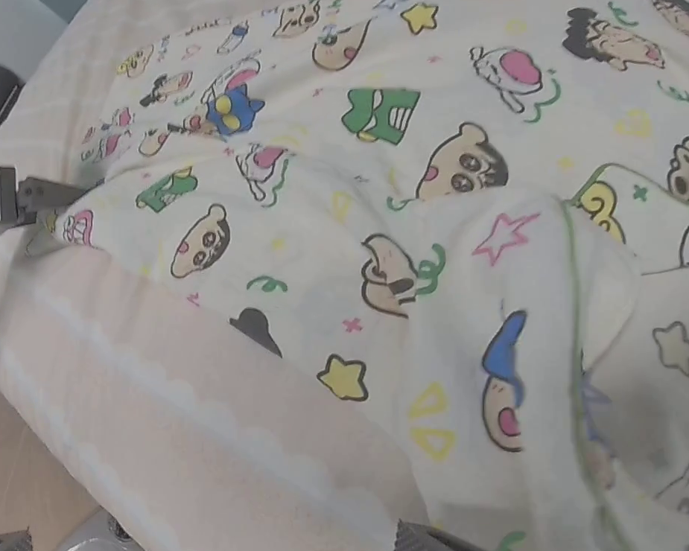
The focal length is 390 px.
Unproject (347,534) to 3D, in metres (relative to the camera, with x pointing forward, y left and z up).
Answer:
(0.147, -0.008, -0.109)

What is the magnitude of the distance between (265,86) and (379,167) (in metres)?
0.11

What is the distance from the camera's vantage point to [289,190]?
0.21m

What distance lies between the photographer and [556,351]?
0.423 feet

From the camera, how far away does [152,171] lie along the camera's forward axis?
0.27 meters

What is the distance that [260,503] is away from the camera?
6.35 inches

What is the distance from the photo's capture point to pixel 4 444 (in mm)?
791

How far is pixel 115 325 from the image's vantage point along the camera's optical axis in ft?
0.77

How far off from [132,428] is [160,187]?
168 mm

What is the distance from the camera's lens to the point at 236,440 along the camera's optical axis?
0.18m

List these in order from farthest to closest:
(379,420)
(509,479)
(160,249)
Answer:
(160,249) → (379,420) → (509,479)

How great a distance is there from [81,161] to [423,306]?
0.37m

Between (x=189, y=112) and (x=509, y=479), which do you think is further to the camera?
(x=189, y=112)

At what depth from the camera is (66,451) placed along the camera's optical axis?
0.695 feet

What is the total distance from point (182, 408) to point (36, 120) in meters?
0.60

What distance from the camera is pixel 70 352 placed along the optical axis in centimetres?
24.1

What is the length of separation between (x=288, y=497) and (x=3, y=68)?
2404 millimetres

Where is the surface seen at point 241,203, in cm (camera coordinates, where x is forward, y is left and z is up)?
(22.3, 5.8, 4.3)

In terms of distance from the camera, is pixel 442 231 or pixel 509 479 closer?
pixel 509 479

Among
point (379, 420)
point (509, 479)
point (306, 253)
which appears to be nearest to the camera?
point (509, 479)

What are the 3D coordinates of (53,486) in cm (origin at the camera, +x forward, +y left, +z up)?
(68.9, 71.2, -53.4)
